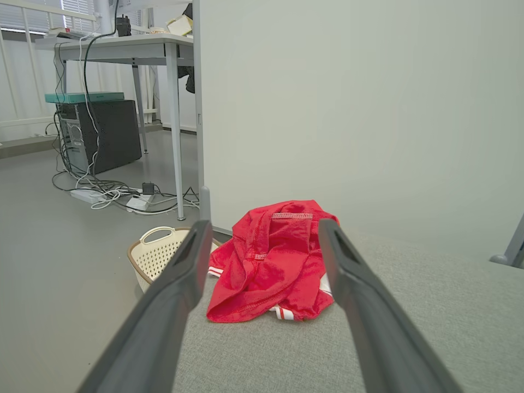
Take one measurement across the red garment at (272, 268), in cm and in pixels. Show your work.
Actual span ≈ 13.2 cm
Endpoints: (272, 204), (272, 310)
Apparent span = 310 − 204 = 106 px
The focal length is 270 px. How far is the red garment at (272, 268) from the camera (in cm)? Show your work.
Depth = focal length × actual span ÷ apparent span = 270 × 13.2 ÷ 106 = 33.6 cm
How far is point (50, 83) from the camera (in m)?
2.077
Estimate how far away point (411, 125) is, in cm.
68.8
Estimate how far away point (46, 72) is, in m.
2.029
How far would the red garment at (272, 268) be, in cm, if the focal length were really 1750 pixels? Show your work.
Depth = focal length × actual span ÷ apparent span = 1750 × 13.2 ÷ 106 = 217.9 cm
